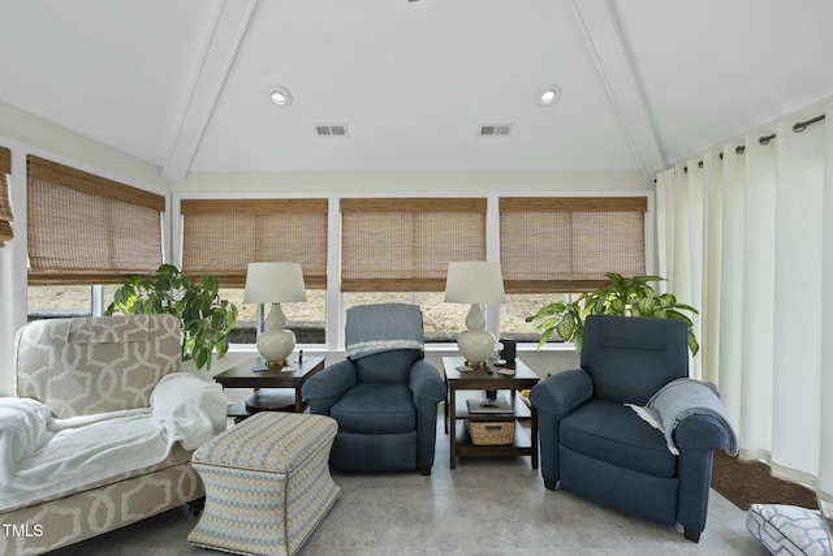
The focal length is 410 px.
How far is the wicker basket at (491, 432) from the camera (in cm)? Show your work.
Opposite edges: (468, 432), (515, 433)
True size ≈ 30.1 cm
Size in pixels = sqrt((515 - 468)^2 + (433 - 432)^2) = 47 px
Distance from the camera = focal length * true size / size in pixels = 410 * 30.1 / 47 = 262.6 cm
